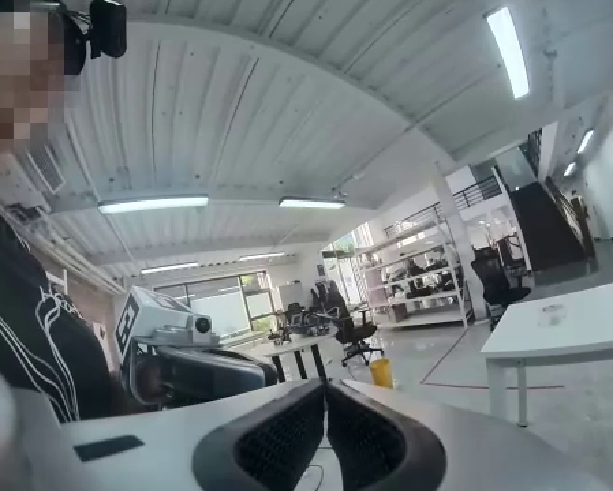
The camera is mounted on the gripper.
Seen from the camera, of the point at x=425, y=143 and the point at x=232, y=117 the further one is the point at x=425, y=143.
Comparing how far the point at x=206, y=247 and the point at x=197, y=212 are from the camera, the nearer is the point at x=197, y=212.
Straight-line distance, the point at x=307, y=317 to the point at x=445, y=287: 2.8m.
